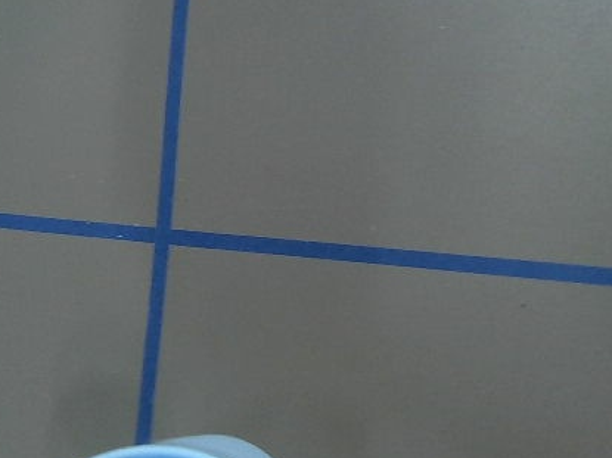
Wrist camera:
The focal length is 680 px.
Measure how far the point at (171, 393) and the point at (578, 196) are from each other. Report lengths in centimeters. Looks like 26.6 centimeters.
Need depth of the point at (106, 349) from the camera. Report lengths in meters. 0.426 meters from the camera.
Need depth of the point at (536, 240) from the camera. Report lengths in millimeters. Its depth is about 394 millimeters.
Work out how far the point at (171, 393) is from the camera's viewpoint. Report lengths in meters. Approximately 0.417 meters.
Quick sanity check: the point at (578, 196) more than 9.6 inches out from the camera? Yep.
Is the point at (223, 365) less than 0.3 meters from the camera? Nope.
